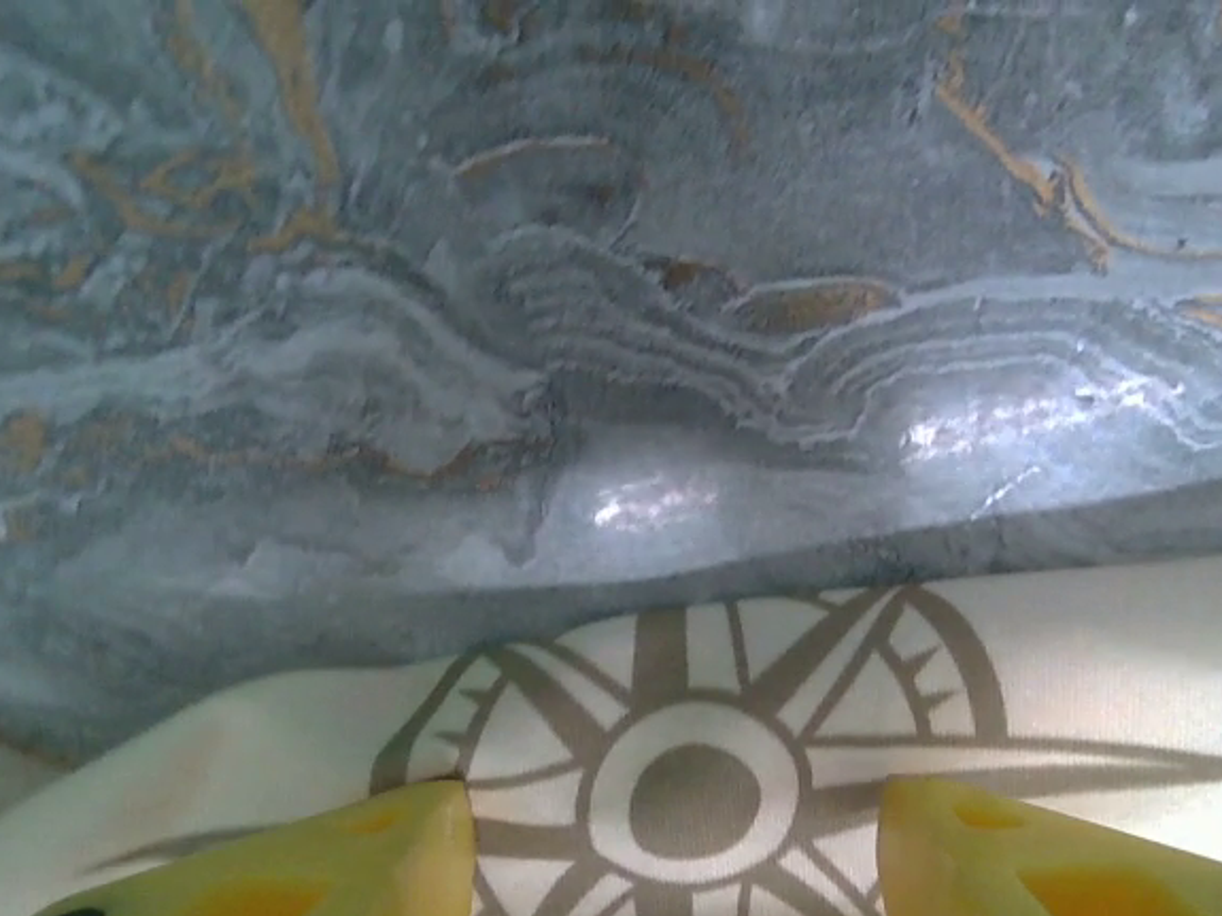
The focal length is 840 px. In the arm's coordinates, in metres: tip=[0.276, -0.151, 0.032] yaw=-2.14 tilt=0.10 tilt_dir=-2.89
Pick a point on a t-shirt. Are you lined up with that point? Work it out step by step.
T-shirt: pixel (696, 734)
Where the gripper would land: (671, 817)
Gap right in the image ≈ 0.003 m
Gap up in the image ≈ 0.008 m
Image right, in the arm's axes = (cos(yaw), sin(yaw)) = (cos(-2.14), sin(-2.14)) = (-0.539, -0.842)
Image up, in the arm's axes = (-sin(yaw), cos(yaw)) = (0.842, -0.539)
Move = gap right × image right + gap up × image up = 0.003 × (-0.539, -0.842) + 0.008 × (0.842, -0.539) = (0.005, -0.007) m
New position = tip + move = (0.276, -0.151) + (0.005, -0.007) = (0.281, -0.158) m
Distance to move = √(0.005² + (-0.007)²) = 0.009 m
Lined up (within 0.02 m)? 0.009 < 0.02, so yes
